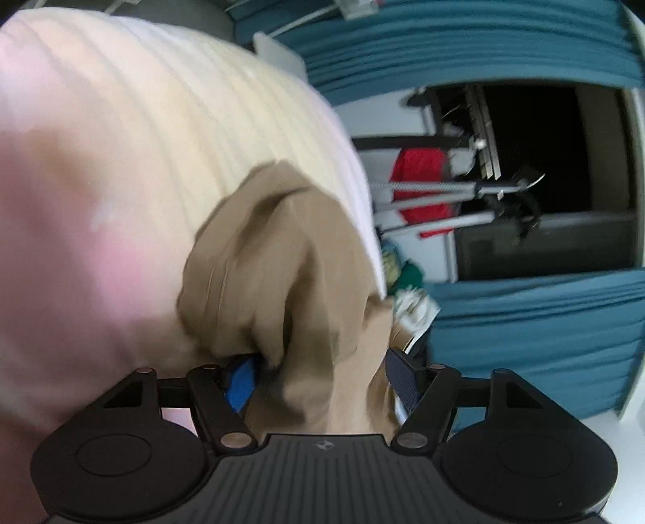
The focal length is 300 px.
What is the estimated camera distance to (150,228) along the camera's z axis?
0.312ft

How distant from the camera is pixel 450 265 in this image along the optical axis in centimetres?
161.4

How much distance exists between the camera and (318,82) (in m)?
1.377

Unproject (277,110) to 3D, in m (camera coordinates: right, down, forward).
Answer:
(-0.034, -0.125, 0.197)

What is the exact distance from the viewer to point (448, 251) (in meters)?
1.591

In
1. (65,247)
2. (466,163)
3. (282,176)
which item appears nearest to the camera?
(65,247)

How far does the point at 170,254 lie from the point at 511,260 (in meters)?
1.980

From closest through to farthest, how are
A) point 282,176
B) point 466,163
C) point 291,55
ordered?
1. point 282,176
2. point 291,55
3. point 466,163

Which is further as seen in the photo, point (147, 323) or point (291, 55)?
point (291, 55)

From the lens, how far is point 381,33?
118.3 cm

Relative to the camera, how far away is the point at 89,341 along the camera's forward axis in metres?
0.071

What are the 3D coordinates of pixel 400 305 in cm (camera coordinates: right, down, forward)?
(32.6, 10.8, 124.3)

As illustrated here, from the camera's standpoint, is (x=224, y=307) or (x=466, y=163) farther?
(x=466, y=163)

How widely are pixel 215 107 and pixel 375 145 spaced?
28.89 inches

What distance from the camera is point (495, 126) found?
5.082ft

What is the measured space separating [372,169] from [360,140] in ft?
2.221

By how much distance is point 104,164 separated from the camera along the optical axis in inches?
3.01

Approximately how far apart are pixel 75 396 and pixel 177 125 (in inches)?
4.47

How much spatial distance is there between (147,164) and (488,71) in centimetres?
176.5

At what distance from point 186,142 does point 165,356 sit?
0.091 m

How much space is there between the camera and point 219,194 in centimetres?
13.2

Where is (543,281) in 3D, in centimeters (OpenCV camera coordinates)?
(127.5, 0.6, 141.6)
